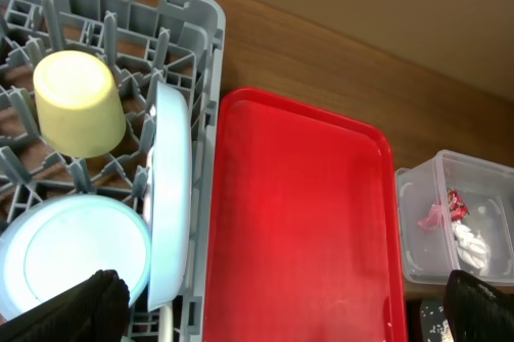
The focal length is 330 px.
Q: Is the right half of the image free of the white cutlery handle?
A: Yes
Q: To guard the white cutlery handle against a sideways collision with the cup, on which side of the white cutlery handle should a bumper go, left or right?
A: Left
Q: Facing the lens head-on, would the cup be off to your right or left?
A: Right
